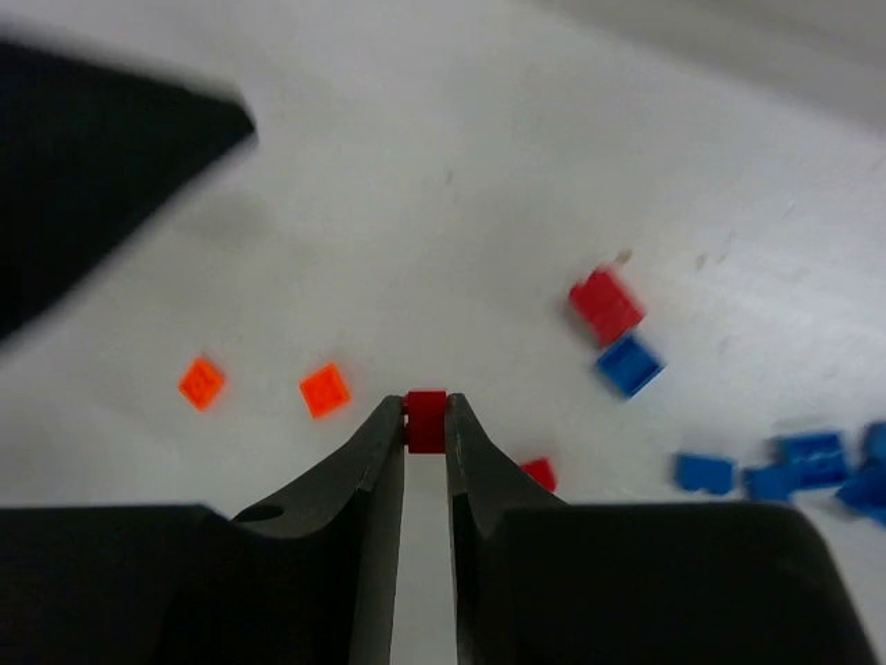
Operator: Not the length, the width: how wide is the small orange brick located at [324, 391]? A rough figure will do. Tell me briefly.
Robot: 2 centimetres or so.
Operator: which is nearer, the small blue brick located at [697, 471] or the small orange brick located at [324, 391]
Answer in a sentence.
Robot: That's the small blue brick.
